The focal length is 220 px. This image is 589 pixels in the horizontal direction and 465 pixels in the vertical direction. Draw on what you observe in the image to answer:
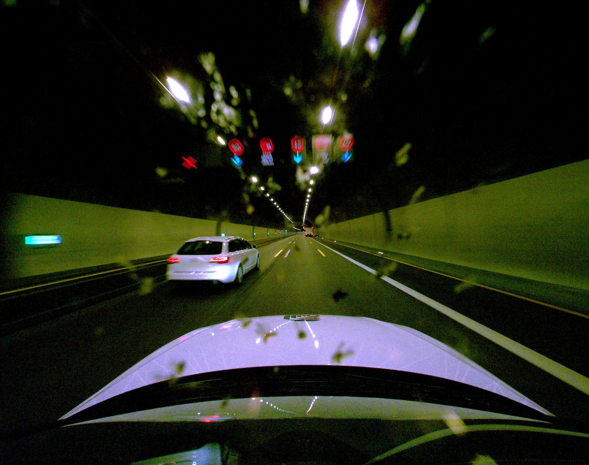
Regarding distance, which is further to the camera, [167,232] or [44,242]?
[167,232]

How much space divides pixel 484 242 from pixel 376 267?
388 centimetres

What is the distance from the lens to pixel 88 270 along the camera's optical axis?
8.99 meters

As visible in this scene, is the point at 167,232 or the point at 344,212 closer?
the point at 167,232

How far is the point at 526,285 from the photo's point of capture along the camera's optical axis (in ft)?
18.3

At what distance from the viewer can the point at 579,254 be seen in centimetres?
527

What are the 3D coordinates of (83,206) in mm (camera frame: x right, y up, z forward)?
(-9806, 1137, 10060)

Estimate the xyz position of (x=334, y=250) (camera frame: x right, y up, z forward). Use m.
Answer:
(3.10, -1.63, 19.00)

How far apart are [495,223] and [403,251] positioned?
639 cm

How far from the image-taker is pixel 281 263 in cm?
1100

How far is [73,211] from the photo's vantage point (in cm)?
968

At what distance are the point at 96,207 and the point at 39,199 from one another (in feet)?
7.74

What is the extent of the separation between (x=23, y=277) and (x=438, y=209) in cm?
1685

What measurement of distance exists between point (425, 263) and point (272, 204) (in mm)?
36965

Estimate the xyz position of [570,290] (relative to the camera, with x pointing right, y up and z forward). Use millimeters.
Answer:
(6298, -1346, 5113)

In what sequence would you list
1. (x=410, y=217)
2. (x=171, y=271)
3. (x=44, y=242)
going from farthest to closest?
(x=410, y=217) > (x=44, y=242) > (x=171, y=271)

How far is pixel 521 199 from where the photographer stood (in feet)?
21.9

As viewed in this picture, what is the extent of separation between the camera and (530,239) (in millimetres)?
6447

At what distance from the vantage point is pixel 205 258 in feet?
15.4

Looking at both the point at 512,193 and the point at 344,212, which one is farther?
the point at 344,212

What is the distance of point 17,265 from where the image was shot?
7.74 metres

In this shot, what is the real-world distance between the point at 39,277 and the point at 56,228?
2.46 meters

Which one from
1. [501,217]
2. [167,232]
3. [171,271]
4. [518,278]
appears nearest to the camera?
[171,271]
